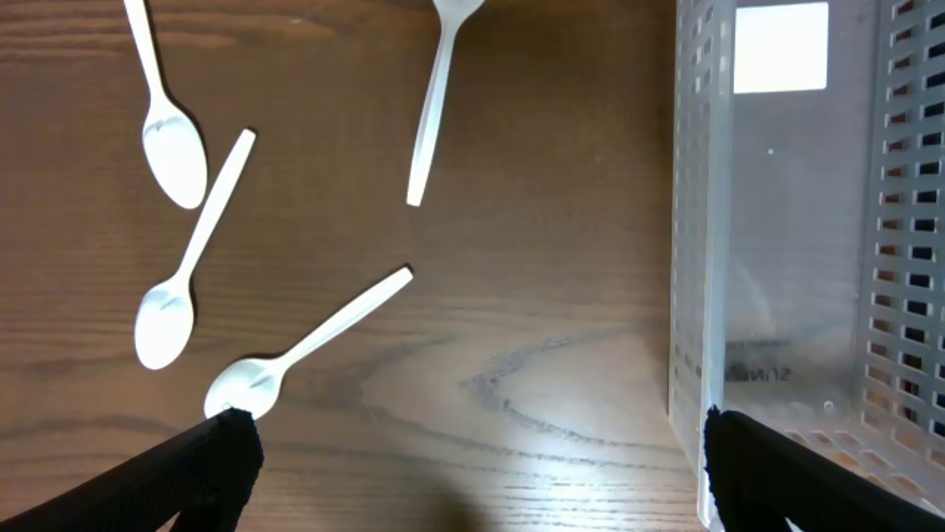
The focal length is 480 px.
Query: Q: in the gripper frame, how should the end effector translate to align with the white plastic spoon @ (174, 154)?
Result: Roughly 19 cm to the left and 1 cm up.
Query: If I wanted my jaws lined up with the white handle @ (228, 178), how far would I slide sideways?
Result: Probably 15 cm to the left.
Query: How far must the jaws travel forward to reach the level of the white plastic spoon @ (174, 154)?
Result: Roughly 22 cm.
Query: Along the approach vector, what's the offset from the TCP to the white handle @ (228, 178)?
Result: About 22 cm along the axis.
